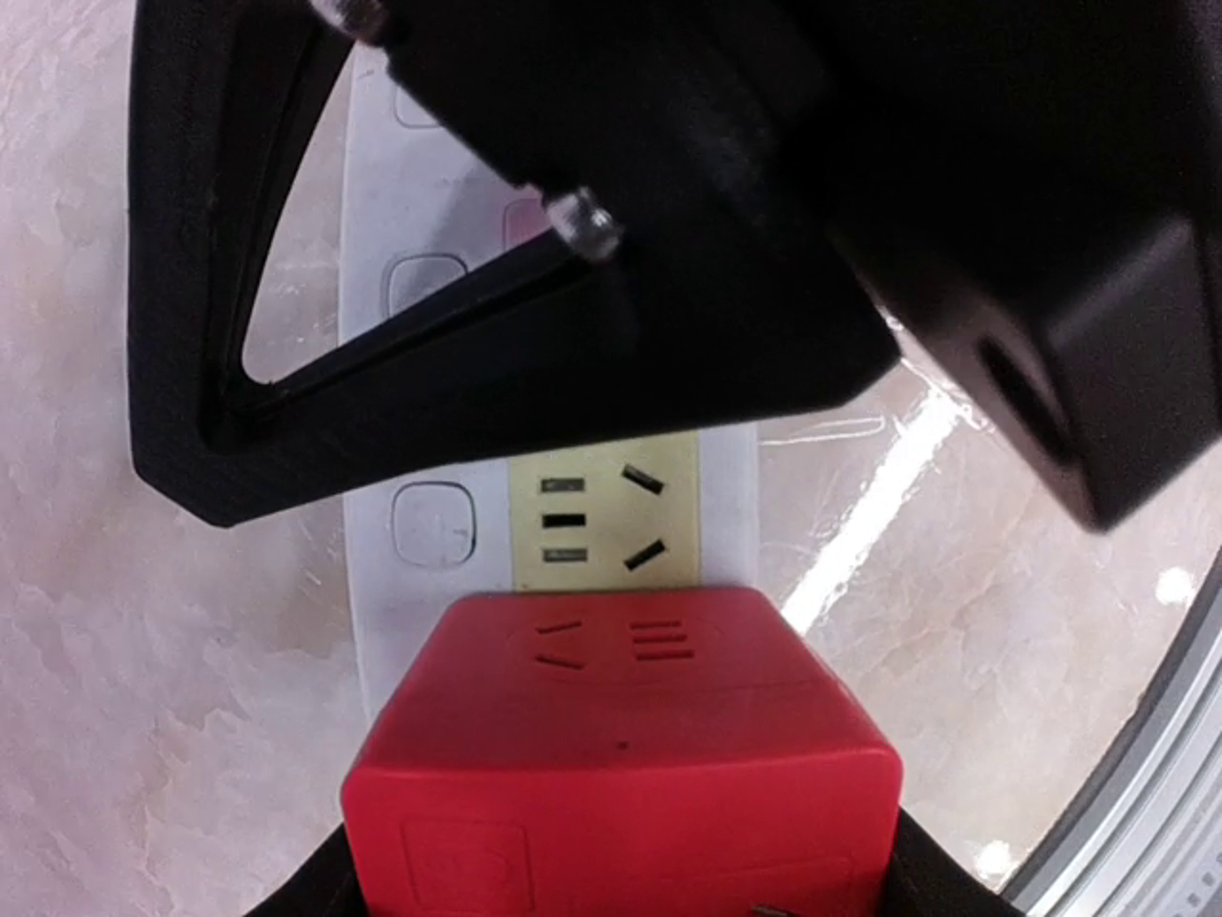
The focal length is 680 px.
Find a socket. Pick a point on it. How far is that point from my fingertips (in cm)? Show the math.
Where the fingertips would meet: pixel (621, 793), depth ≈ 9.4 cm
Socket: pixel (604, 516), depth ≈ 11.6 cm
Forward = object depth − fingertip depth = 11.6 − 9.4 = 2.2 cm
Right of the fingertips ≈ -0.3 cm
Down from the fingertips ≈ -4.1 cm
Total distance = √(forward² + right² + down²) = √(2.2² + (-0.3)² + (-4.1)²) = 4.7 cm
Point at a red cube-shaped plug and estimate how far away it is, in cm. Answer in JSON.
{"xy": [625, 753], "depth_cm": 6.2}
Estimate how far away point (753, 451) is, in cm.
11.7
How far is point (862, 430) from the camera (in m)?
0.16
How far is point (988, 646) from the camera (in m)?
0.16
